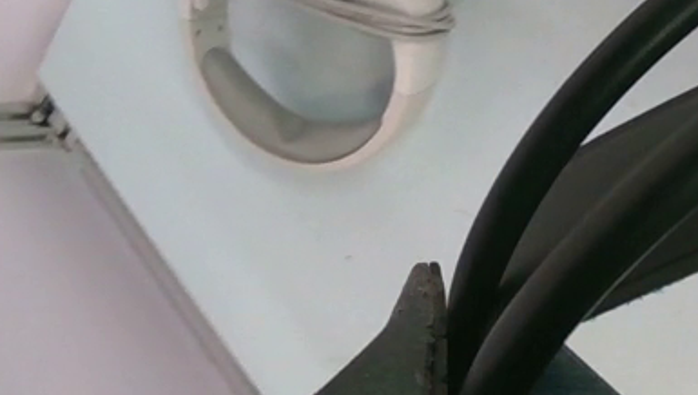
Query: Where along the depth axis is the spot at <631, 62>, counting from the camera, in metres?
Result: 0.091 metres
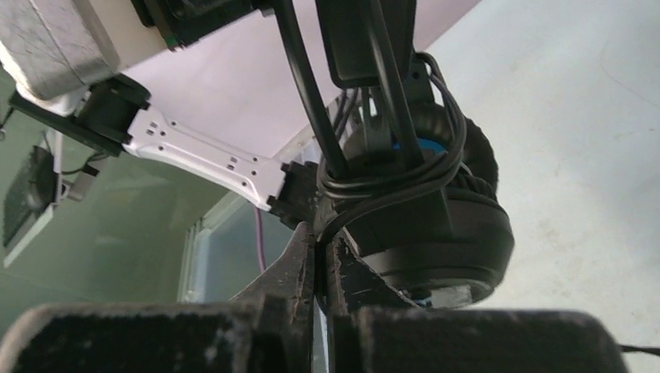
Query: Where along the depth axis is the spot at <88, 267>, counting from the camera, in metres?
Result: 1.471 metres
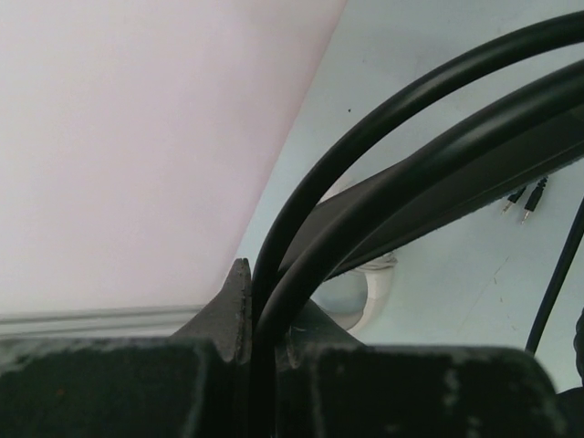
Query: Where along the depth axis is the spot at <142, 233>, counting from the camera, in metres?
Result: 0.636 metres
